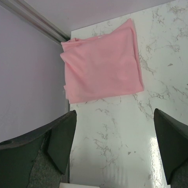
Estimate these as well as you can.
| the pale pink t-shirt at pixel (102, 64) side-to-side offset | Left: 3 cm |
| TCP to the pale pink t-shirt at pixel (102, 64) along tool axis | 24 cm |
